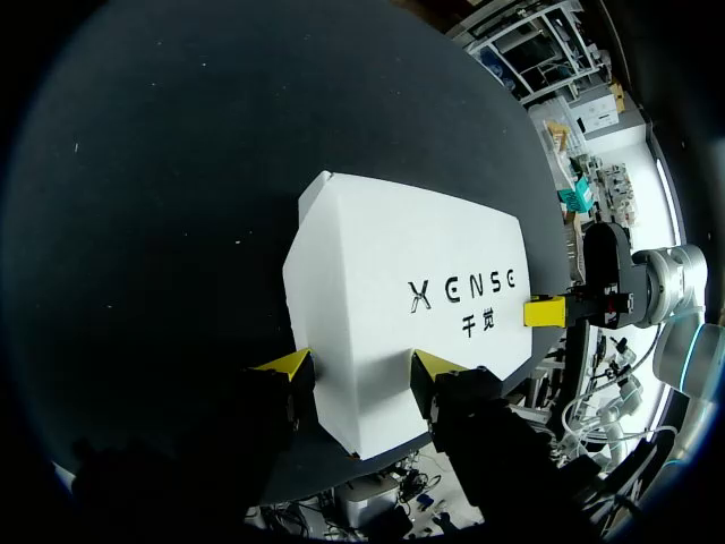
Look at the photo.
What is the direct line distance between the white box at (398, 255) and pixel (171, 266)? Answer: 0.117 meters
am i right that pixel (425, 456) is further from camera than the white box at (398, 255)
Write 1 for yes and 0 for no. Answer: 1
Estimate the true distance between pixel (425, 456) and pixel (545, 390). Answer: 1.352 meters
